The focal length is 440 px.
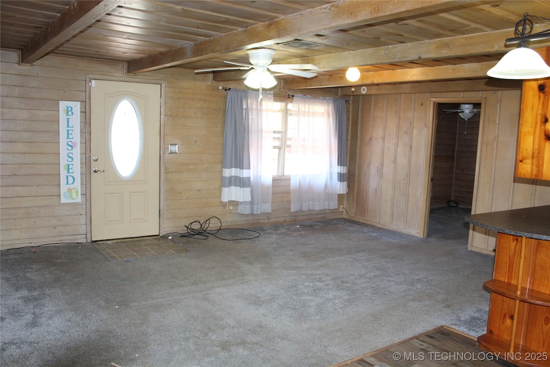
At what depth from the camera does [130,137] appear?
581 cm

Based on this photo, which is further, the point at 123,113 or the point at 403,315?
the point at 123,113

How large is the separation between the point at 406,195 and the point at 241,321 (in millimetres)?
4276

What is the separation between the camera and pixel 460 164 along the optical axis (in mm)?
10227

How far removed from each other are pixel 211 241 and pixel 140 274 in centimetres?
155

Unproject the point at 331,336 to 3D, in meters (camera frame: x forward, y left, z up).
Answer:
(3.38, -0.43, -1.16)

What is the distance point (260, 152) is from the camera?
264 inches

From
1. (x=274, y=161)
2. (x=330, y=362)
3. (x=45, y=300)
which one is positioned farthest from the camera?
(x=274, y=161)

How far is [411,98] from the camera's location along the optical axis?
22.7 feet

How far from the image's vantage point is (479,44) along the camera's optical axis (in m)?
3.50

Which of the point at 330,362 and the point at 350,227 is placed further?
the point at 350,227

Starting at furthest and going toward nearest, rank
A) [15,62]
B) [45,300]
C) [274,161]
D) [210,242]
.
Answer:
[274,161]
[210,242]
[15,62]
[45,300]

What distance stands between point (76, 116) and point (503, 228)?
15.6 ft

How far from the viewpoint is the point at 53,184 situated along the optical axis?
5305 millimetres

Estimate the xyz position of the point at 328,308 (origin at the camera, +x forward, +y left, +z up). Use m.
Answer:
(3.91, -0.48, -1.09)

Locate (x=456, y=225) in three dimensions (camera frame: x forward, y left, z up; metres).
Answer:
(7.72, -3.16, -0.73)

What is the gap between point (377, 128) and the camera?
7480mm

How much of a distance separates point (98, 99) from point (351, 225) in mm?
4361

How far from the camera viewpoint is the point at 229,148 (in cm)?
643

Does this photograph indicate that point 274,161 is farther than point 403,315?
Yes

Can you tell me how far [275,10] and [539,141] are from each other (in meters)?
2.19

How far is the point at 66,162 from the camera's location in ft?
17.6

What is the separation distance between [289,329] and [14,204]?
3.61m
